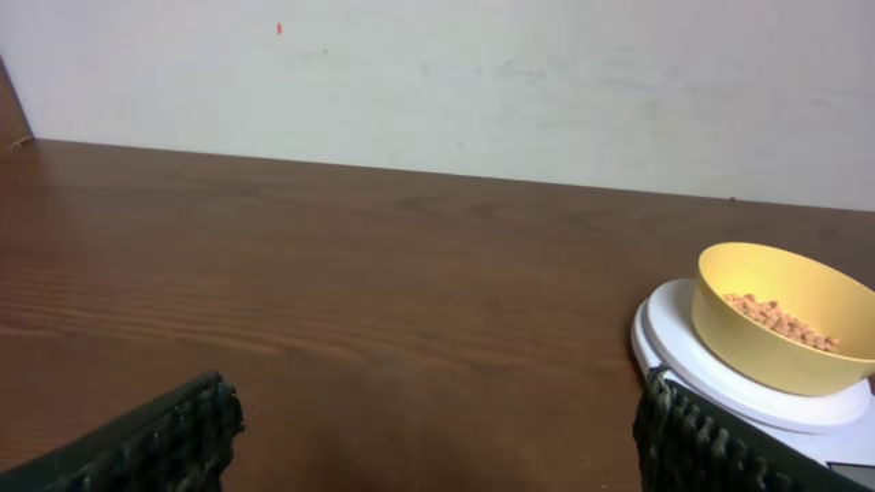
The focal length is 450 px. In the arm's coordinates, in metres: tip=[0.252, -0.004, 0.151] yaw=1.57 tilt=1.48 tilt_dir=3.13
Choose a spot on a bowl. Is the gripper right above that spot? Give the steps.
Bowl: pixel (818, 294)
Where the gripper would land: below the picture
Error right in the picture ≈ 0.282 m
Error up in the picture ≈ 0.189 m
Picture right, in the arm's axes = (cos(yaw), sin(yaw)) = (cos(1.57), sin(1.57)) = (0.001, 1.000)
Picture up, in the arm's axes = (-sin(yaw), cos(yaw)) = (-1.000, 0.001)
Move = error right × picture right + error up × picture up = 0.282 × (0.001, 1.000) + 0.189 × (-1.000, 0.001) = (-0.189, 0.282) m
Target = tip + move = (0.252, -0.004) + (-0.189, 0.282) = (0.063, 0.278) m
Length of the move = √((-0.189)² + 0.282²) = 0.339 m
Lined up (within 0.02 m)? 0.339 ≥ 0.02, so no
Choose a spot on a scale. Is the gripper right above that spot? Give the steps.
Scale: pixel (822, 424)
Where the gripper would land: below the picture
Error right in the picture ≈ 0.234 m
Error up in the picture ≈ 0.101 m
Picture right, in the arm's axes = (cos(yaw), sin(yaw)) = (cos(1.57), sin(1.57)) = (0.001, 1.000)
Picture up, in the arm's axes = (-sin(yaw), cos(yaw)) = (-1.000, 0.001)
Move = error right × picture right + error up × picture up = 0.234 × (0.001, 1.000) + 0.101 × (-1.000, 0.001) = (-0.101, 0.234) m
Target = tip + move = (0.252, -0.004) + (-0.101, 0.234) = (0.151, 0.230) m
Length of the move = √((-0.101)² + 0.234²) = 0.255 m
Lined up (within 0.02 m)? 0.255 ≥ 0.02, so no
